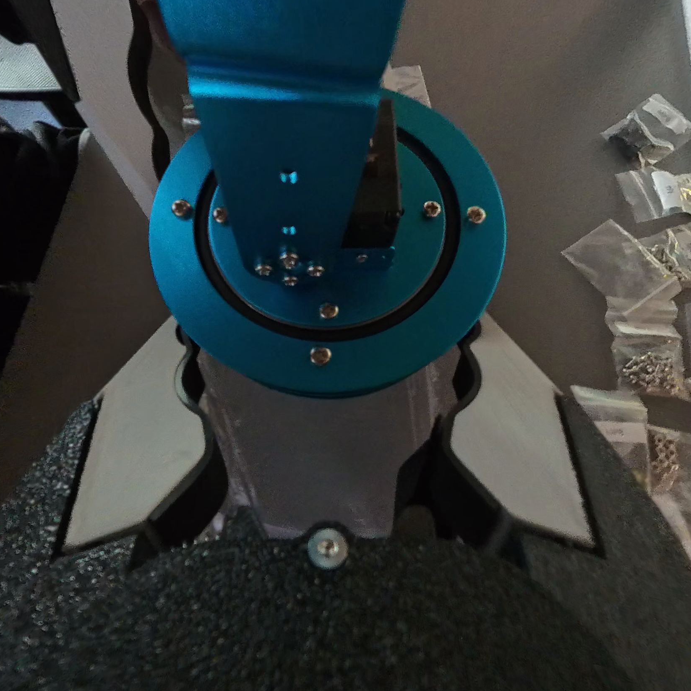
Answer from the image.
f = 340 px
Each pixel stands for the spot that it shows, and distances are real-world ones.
Going straight from the point at x=574, y=360 to the point at x=370, y=314 covers 16.5 cm.
Behind the point at x=574, y=360, at a greater camera distance, sits the point at x=580, y=49, by 4.5 cm.
The range from the camera to the point at x=280, y=195 is 6.5 cm.
Looking at the point at x=164, y=74 and the point at x=370, y=314, what sits nearer the lens is the point at x=370, y=314.
A straight line from the point at x=580, y=49 to the point at x=164, y=74 would be 31.2 cm long.
The point at x=329, y=474 lies at roughly 18.9 cm from the camera.
